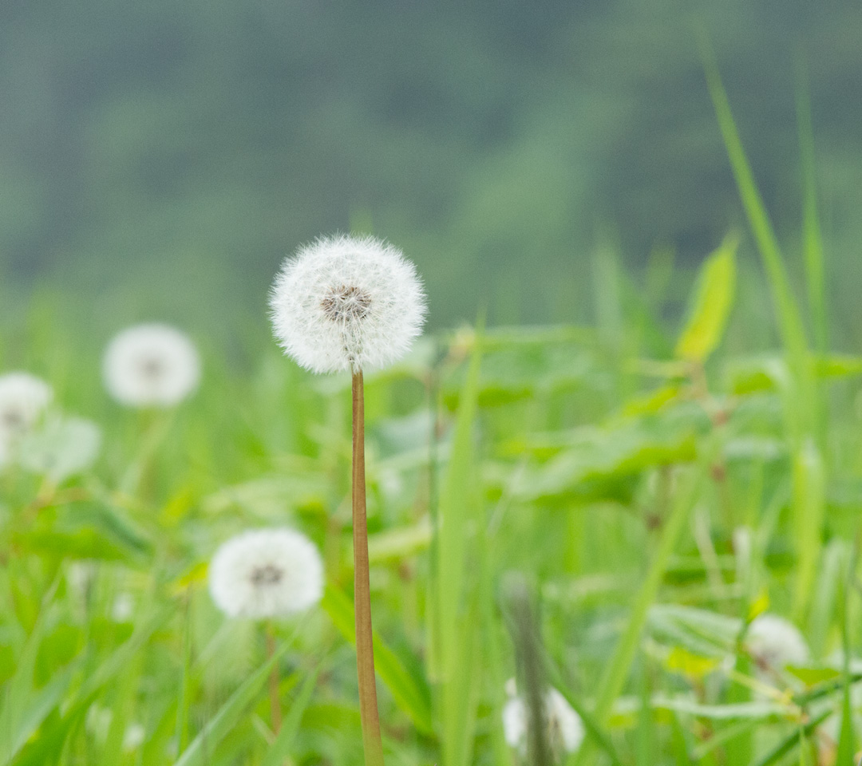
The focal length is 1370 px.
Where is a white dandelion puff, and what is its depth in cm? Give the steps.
Location: (347, 304)
Edges: (271, 313), (423, 295)
Span in pixels = sqrt((423 - 271)^2 + (313 - 295)^2) = 153 px
Real span: about 3.9 cm
Depth = focal length * real span / span in pixels = 1370 * 3.9 / 153 = 34.9 cm
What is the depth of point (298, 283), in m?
0.352
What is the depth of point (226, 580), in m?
0.442
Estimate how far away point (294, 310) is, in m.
0.352
